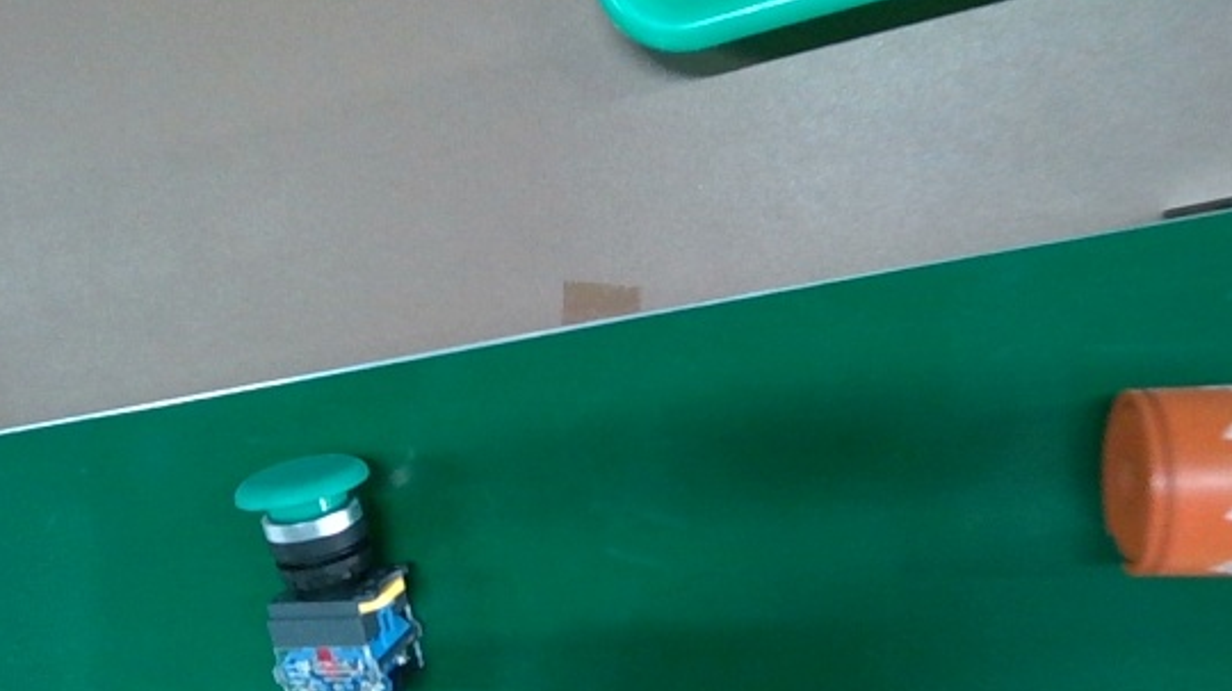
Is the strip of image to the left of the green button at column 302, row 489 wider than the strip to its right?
no

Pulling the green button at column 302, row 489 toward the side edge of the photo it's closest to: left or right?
left

